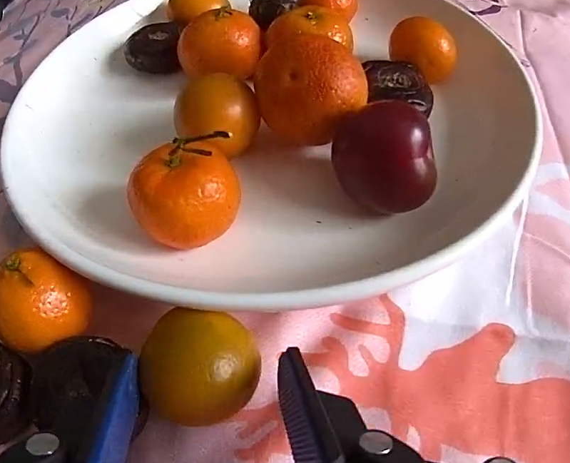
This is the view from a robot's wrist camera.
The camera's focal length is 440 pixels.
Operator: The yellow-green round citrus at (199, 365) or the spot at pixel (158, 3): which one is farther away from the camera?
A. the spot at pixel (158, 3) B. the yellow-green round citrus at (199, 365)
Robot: A. the spot at pixel (158, 3)
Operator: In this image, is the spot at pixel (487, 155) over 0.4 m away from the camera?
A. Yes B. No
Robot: B. No
